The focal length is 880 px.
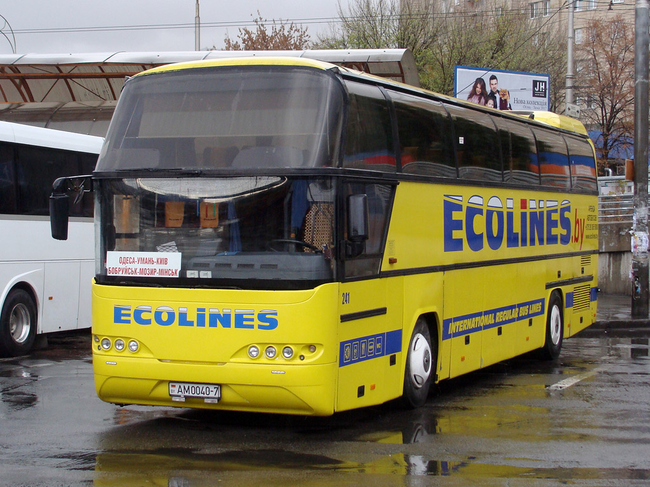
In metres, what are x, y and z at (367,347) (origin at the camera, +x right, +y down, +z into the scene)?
(0.39, 0.95, 8.04)

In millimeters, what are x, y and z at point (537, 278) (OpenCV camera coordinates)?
(3128, 517, 12930)

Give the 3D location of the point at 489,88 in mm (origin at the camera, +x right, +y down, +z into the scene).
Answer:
(6448, -6099, 34594)

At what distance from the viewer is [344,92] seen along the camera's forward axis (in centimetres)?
775

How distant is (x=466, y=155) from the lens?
34.3 feet

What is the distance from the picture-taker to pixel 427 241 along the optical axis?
9336 millimetres

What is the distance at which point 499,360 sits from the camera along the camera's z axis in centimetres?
1153

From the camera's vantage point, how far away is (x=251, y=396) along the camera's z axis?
7422 millimetres

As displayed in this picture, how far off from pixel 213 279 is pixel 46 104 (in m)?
20.8

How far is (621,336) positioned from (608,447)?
10657mm

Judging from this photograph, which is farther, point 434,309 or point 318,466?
point 434,309

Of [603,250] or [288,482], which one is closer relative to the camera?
[288,482]

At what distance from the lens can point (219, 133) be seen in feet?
25.3

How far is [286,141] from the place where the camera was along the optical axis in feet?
24.6

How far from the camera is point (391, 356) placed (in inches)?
335

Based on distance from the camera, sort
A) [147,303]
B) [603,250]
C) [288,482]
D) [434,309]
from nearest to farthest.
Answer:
1. [288,482]
2. [147,303]
3. [434,309]
4. [603,250]

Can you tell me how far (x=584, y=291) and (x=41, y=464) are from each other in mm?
10938

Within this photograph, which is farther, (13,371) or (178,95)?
(13,371)

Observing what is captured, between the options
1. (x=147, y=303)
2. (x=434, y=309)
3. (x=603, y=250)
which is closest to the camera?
(x=147, y=303)

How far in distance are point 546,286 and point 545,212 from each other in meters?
1.13

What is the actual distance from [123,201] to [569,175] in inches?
343

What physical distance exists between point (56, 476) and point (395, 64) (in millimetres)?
20692

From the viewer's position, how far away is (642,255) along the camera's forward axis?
18422 millimetres
